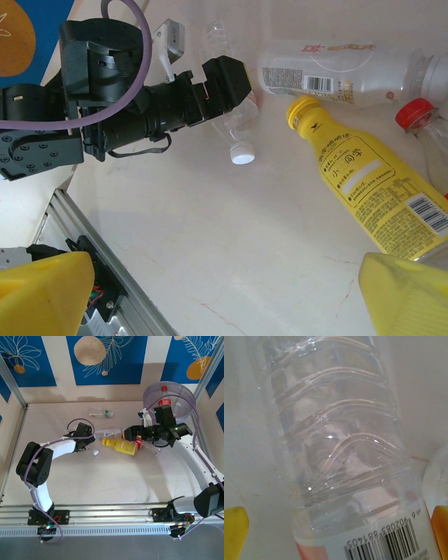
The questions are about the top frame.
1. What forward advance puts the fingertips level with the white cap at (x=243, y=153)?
Looks like 25.8 cm.
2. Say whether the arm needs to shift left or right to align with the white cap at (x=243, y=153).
Confirmed: right.
